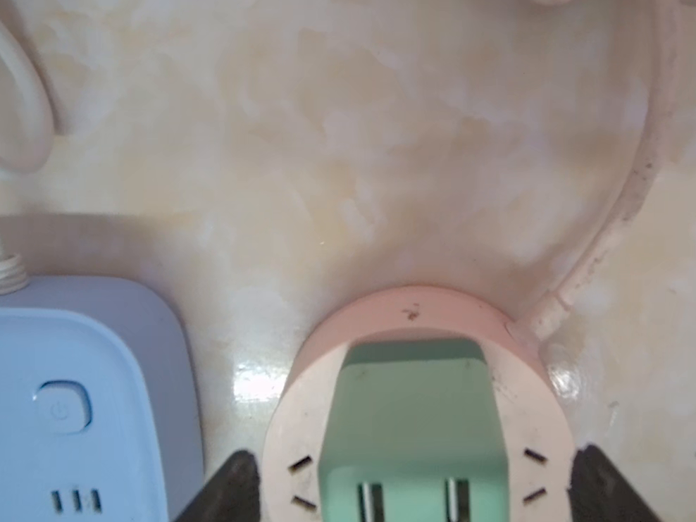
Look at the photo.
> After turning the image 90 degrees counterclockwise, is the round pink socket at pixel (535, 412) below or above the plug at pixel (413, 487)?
above
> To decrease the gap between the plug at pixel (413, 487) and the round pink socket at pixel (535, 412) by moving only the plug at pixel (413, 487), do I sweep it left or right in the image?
right
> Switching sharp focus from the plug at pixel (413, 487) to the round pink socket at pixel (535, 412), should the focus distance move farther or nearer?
farther
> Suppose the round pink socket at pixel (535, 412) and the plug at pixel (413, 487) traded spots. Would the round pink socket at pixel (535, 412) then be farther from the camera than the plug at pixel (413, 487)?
no
